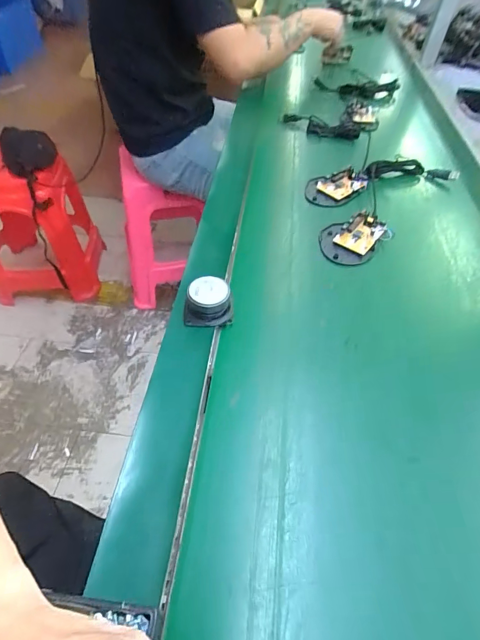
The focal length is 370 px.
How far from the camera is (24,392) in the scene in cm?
113.9

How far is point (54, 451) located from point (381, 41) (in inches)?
60.77

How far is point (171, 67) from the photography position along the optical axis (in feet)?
2.756

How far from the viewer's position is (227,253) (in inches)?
18.78

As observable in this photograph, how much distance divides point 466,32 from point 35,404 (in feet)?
5.169

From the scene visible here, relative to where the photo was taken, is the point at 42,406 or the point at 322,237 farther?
the point at 42,406

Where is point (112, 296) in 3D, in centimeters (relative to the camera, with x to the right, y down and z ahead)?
(-48.2, -9.0, 141.1)

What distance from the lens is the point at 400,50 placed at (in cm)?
113.3

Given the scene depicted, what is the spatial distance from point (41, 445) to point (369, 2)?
1.913 metres

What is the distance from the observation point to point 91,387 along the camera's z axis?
3.794ft

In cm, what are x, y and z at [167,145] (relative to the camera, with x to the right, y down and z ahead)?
(-18.4, -44.2, 94.0)

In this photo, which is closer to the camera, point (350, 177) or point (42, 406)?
point (350, 177)

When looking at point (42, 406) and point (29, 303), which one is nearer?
point (42, 406)

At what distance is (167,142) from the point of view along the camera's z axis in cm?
93.6

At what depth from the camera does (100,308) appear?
1.372 meters

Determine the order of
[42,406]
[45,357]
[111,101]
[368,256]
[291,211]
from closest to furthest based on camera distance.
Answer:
[368,256]
[291,211]
[111,101]
[42,406]
[45,357]

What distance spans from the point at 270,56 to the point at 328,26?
0.142 meters

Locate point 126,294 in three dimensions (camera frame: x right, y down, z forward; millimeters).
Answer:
(-428, -97, 1401)

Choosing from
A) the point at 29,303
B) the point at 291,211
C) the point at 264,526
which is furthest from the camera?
the point at 29,303

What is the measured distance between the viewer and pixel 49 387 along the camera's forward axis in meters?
1.159

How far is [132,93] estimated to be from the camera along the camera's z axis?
87.4cm

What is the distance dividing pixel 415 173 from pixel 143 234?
842 mm

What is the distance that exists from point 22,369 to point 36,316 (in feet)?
0.731
